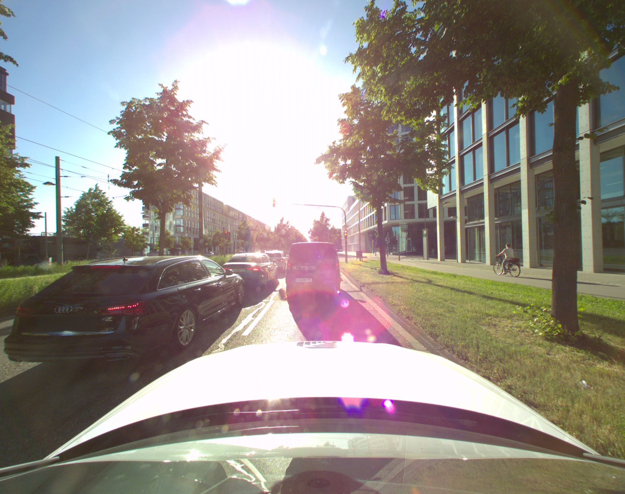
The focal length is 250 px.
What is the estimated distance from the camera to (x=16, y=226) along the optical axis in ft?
77.9

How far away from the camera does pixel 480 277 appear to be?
12.5 meters

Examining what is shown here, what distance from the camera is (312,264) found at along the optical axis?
24.9 ft

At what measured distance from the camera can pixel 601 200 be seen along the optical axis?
14.0 metres

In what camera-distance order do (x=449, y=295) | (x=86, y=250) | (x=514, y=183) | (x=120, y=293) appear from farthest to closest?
1. (x=86, y=250)
2. (x=514, y=183)
3. (x=449, y=295)
4. (x=120, y=293)

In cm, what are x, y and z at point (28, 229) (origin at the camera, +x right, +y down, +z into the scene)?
(-3102, -189, 2707)

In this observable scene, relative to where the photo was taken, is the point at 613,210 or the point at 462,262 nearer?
the point at 613,210

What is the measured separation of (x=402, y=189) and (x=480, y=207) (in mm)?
16421

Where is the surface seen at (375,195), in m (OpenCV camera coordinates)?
(3.35, -2.69, 13.12)

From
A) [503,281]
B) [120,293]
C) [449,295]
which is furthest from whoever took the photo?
[503,281]

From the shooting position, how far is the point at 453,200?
2781 centimetres

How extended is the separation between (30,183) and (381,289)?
22.2m

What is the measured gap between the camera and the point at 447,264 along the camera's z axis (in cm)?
2243

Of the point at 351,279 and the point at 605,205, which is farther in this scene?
the point at 605,205

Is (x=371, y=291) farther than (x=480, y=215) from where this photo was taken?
No

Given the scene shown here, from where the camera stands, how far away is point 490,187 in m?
20.3

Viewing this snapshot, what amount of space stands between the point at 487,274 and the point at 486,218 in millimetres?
9167

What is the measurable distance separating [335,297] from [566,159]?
5855 millimetres

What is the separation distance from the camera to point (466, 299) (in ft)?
21.6

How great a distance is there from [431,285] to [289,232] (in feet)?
200

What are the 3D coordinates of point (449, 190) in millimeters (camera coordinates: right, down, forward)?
(14960, -5996, 26756)

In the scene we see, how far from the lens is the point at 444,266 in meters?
20.2

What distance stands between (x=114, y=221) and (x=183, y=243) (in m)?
37.7
